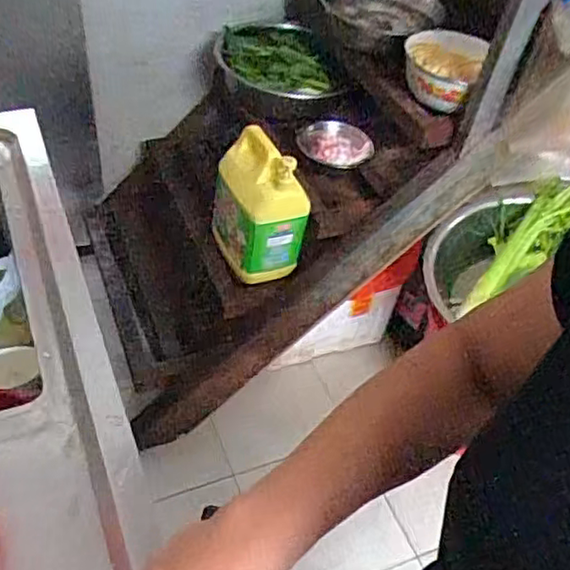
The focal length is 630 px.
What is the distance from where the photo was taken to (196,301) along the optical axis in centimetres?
138.5

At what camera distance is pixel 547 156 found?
4.292 feet

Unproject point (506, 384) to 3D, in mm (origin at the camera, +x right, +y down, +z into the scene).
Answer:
(142, 64, 408)

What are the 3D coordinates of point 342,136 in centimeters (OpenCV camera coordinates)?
(12.5, -32.2, 137.4)

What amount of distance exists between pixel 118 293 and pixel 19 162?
75.2cm

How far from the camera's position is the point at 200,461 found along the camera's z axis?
1.452 m

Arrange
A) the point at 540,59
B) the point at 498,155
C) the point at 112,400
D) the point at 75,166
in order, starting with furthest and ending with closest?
the point at 75,166 > the point at 112,400 > the point at 498,155 > the point at 540,59

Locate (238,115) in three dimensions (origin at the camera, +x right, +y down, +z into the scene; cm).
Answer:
(-12.5, -45.1, 167.9)

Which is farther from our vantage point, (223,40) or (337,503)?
(223,40)

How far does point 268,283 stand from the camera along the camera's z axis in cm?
137.0

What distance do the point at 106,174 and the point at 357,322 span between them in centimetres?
98.7

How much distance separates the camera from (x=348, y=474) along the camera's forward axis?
1.276ft

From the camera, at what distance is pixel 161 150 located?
70.27 inches

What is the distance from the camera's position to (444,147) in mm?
1236

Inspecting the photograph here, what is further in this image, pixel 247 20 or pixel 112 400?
pixel 247 20

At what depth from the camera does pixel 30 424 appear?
0.617 metres

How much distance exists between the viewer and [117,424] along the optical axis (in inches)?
55.00

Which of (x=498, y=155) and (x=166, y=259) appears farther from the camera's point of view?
(x=166, y=259)

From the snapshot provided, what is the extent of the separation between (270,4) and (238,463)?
109.3 cm

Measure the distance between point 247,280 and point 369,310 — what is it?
1.335 ft

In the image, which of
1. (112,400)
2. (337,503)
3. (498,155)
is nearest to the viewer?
(337,503)

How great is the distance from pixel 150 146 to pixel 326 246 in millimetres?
809

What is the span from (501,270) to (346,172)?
397mm
